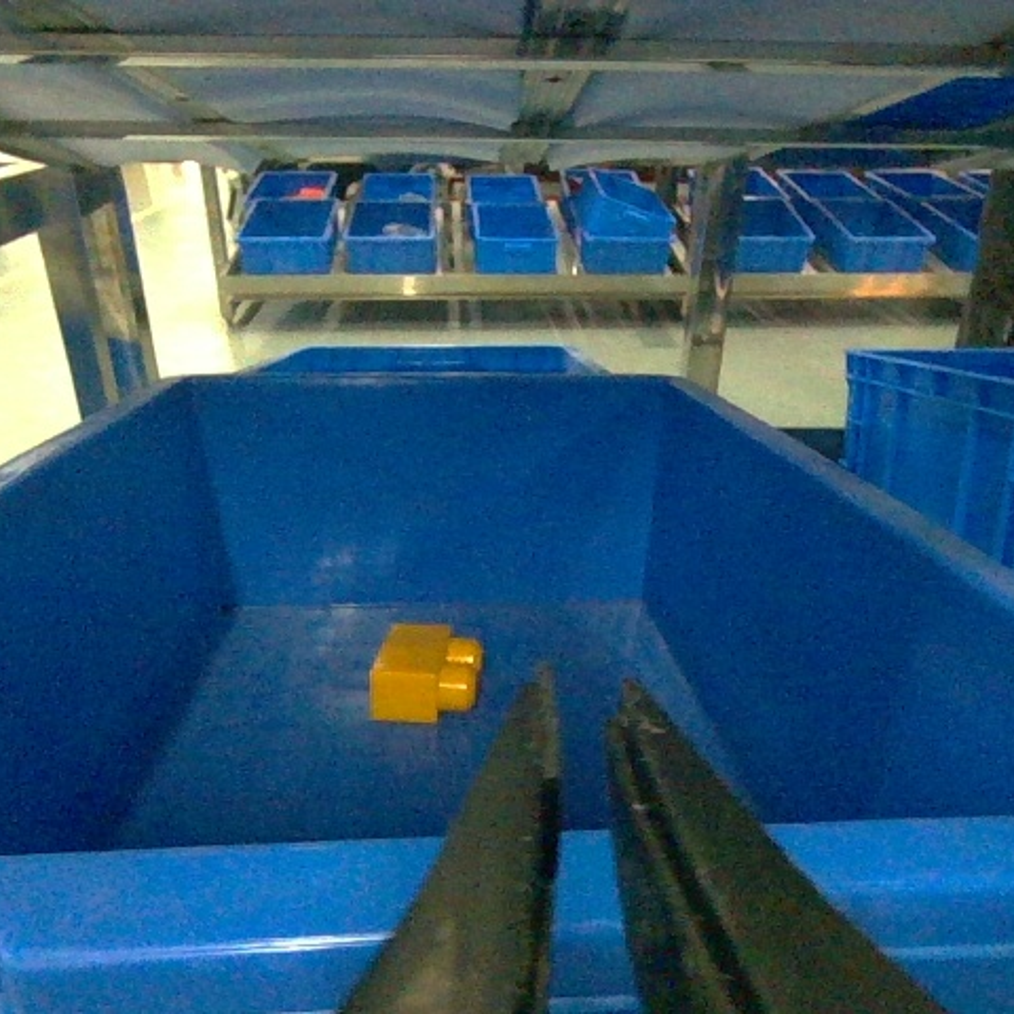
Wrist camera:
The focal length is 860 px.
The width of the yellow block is 63 millimeters.
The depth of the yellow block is 478 millimeters.
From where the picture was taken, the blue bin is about 131 millimeters away.
